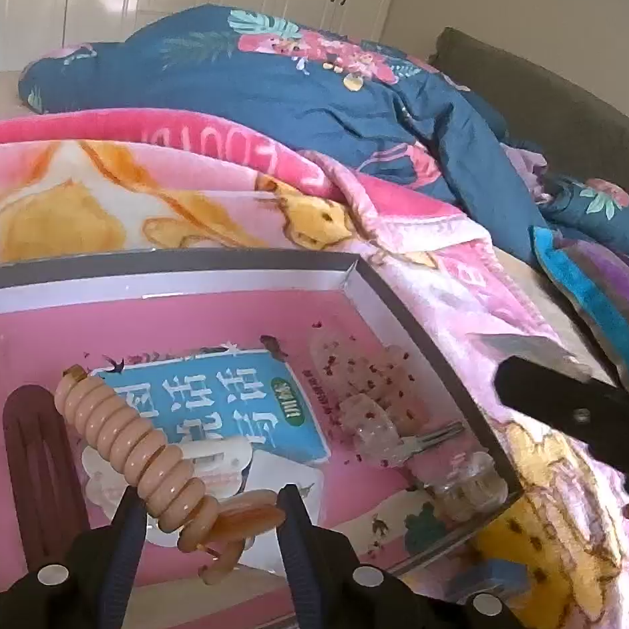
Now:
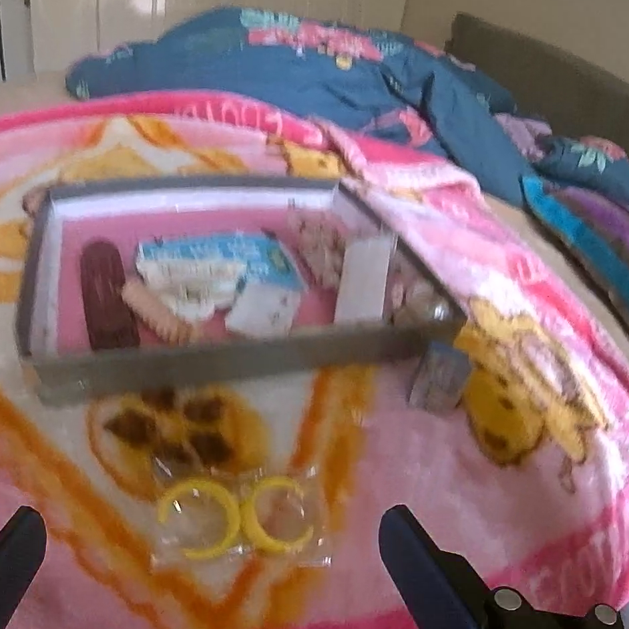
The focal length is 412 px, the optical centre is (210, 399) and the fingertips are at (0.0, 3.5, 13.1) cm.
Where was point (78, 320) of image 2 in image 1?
[9, 529]
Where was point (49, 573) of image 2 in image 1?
out of view
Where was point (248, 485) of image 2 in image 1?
out of view
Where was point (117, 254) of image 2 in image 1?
[60, 398]
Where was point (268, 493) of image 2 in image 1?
out of view
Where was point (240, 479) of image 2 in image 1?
out of view
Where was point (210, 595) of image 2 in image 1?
out of view
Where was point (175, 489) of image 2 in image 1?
out of view
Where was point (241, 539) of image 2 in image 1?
out of view
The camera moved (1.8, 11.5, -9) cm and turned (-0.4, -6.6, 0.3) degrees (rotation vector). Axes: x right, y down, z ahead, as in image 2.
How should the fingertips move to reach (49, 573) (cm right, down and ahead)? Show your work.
Same point in image 1: out of view, so can't triangulate
Estimated depth ≈ 16.6 cm
Right of the camera ≈ -7.3 cm
Down from the camera ≈ 7.9 cm
Offset = (right, down, depth) - fingertips = (-7.3, 7.9, 16.6) - (0.0, 3.5, 13.1) = (-7.3, 4.4, 3.5) cm
Between the fingers? no
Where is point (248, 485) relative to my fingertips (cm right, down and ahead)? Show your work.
Same point in image 1: out of view, so can't triangulate
Estimated depth ≈ 19.0 cm
Right of the camera = (x - centre x) · depth / focal length = (248 - 210) · 19.0 / 412 = 1.8 cm
Down from the camera = (y - centre y) · depth / focal length = (485 - 399) · 19.0 / 412 = 4.0 cm
Offset = (right, down, depth) - fingertips = (1.8, 4.0, 19.0) - (0.0, 3.5, 13.1) = (1.8, 0.5, 5.9) cm
Between the fingers? no
